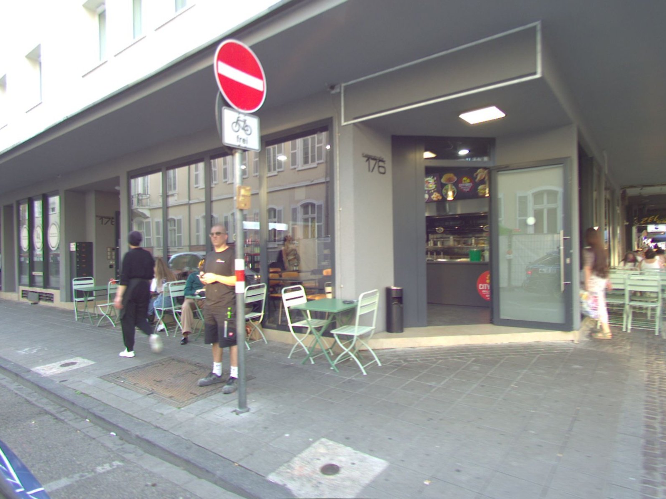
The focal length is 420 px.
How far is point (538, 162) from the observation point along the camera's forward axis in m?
5.85

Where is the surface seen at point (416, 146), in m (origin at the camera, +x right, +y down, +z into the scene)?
(1.23, -1.47, 6.12)

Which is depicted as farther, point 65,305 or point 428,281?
point 65,305

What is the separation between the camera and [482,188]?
974 centimetres

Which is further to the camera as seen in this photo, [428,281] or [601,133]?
[601,133]

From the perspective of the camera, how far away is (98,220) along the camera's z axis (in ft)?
36.5

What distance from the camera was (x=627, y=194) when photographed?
15.1 m

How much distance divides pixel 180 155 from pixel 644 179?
14489mm

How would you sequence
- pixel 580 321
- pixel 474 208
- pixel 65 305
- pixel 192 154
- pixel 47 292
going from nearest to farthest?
pixel 580 321, pixel 192 154, pixel 474 208, pixel 65 305, pixel 47 292

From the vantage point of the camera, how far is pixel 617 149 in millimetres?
9505

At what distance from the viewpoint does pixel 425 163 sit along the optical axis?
615 centimetres

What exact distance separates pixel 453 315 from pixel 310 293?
8.61 ft

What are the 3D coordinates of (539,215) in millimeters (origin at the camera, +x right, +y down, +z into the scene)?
(2926, -473, 5892)

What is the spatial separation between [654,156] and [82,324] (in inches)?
539

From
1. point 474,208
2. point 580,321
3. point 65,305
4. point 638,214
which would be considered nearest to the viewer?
point 580,321

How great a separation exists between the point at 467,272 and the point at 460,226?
275 cm

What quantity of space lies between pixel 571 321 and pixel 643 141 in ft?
18.5

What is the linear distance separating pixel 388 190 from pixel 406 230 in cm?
63

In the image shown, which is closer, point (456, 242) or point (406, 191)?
point (406, 191)

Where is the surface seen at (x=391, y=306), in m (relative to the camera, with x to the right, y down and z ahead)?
(0.78, 0.75, 5.57)

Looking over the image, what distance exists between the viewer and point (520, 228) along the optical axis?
6120 millimetres

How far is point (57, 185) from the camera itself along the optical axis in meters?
11.1

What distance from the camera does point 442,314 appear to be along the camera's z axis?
7.05 meters
